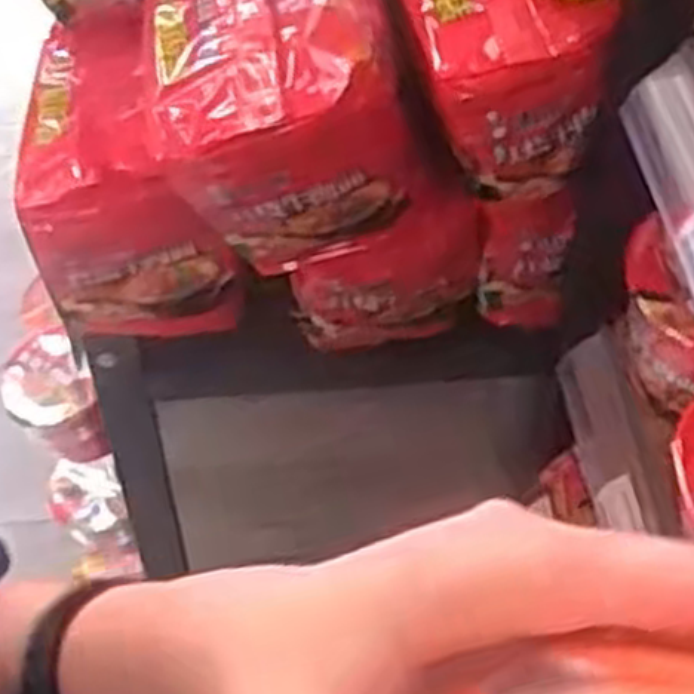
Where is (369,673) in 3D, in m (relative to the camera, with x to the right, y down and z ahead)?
(0.004, 0.062, 0.234)

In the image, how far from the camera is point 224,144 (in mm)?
601

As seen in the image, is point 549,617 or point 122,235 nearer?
point 549,617

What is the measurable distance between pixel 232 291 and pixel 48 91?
0.610 feet

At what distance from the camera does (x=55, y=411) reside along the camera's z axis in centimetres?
104.8

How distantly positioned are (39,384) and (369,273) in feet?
1.474

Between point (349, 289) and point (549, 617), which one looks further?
point (349, 289)

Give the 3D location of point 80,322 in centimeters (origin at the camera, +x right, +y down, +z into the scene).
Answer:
(-18.0, -1.8, 77.7)

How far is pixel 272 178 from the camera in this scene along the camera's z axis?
2.071ft

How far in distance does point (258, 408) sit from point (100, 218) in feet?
0.799

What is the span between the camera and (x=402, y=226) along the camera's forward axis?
0.692m

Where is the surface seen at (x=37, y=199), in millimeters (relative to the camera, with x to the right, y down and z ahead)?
(-188, -90, 685)

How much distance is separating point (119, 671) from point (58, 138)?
1.502ft

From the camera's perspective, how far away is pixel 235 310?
2.608 feet

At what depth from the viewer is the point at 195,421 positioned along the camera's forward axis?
2.926ft

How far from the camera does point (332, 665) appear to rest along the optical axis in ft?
0.786

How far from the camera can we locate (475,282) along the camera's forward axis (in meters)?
0.788

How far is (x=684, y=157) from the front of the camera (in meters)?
0.597

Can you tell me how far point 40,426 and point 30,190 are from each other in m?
0.396

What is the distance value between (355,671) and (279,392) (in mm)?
661
